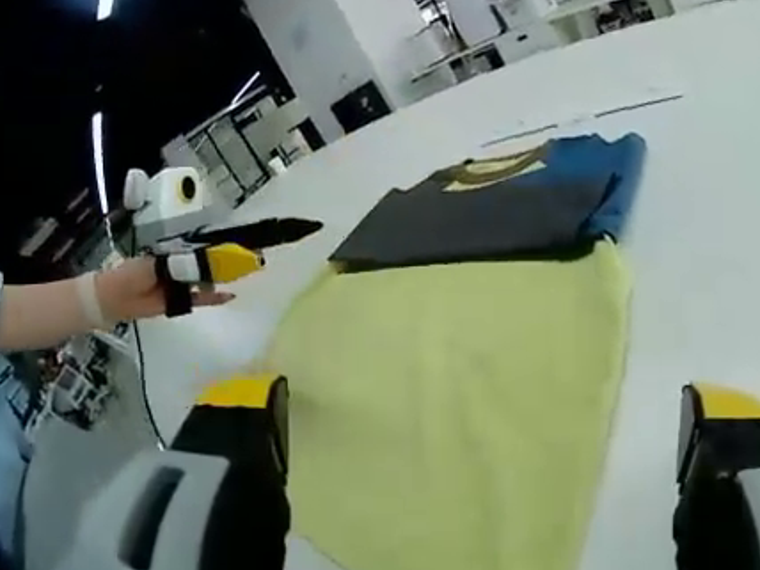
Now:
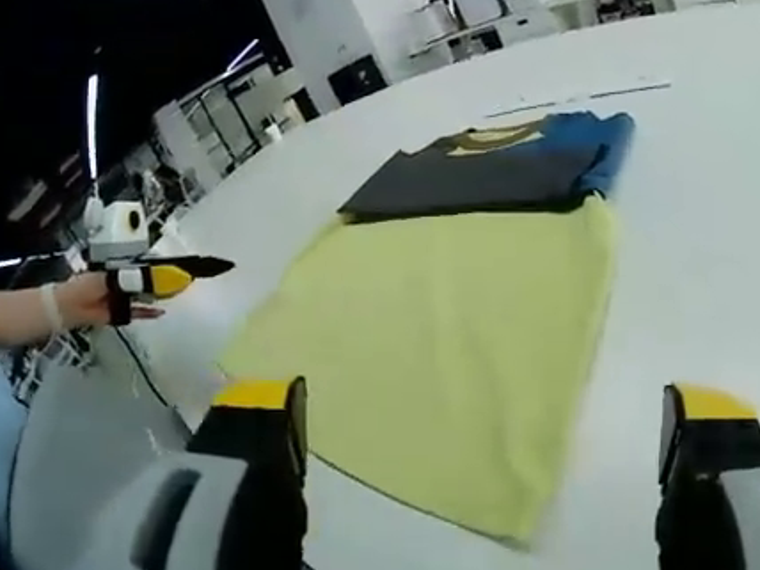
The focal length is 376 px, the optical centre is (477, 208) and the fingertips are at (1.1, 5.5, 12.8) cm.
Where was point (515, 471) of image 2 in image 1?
out of view
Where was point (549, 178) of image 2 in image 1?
[554, 216]
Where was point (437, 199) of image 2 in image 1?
[434, 244]
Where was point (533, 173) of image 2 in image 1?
[537, 208]
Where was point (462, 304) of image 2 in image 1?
[461, 375]
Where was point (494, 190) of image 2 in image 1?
[495, 232]
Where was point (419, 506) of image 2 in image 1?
out of view
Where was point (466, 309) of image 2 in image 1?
[466, 377]
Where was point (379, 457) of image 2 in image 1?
[366, 546]
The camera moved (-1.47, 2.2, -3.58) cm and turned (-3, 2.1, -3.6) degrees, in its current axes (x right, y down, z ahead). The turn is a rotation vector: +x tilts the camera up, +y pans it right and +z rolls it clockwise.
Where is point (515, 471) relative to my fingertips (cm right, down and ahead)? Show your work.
In image 1: out of view, so can't triangulate
Estimated depth ≈ 14.1 cm
Right of the camera ≈ 1.8 cm
Down from the camera ≈ 12.1 cm
Offset = (right, down, depth) - fingertips = (1.8, 12.1, 14.1) - (1.1, 5.5, 12.8) = (0.7, 6.6, 1.3) cm
Between the fingers? no
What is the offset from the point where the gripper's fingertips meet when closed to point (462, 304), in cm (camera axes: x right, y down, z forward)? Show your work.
In image 1: (461, 375)
Lens distortion: too large to triangulate
Estimated depth ≈ 25.2 cm
Right of the camera ≈ -1.0 cm
Down from the camera ≈ 6.6 cm
Offset = (right, down, depth) - fingertips = (-1.0, 6.6, 25.2) - (1.1, 5.5, 12.8) = (-2.1, 1.1, 12.4) cm
Between the fingers? no
